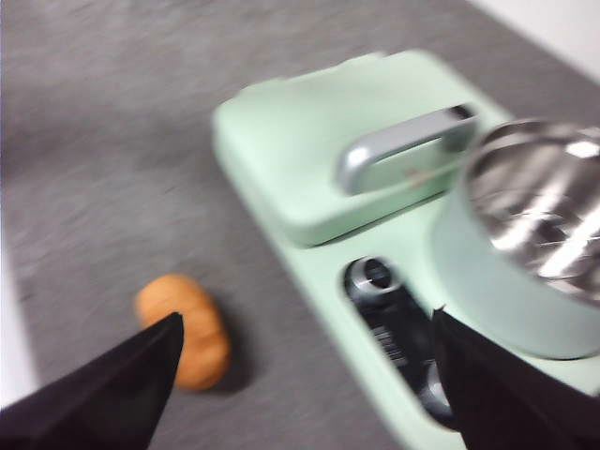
### What's the forward offset of the chrome handle near (453, 124) from the fingertips along the tool axis?
23.6 cm

### Quick sanity check: is the orange-brown potato near (172, 292) closer than 41 cm to the end effector tips?
yep

### how far forward must the claw go to be level with the lid near (286, 131)
27.1 cm

### what's the in-plane offset to the lid near (286, 131) from the tool tip's line
1.9 cm to the left; 1.3 cm up

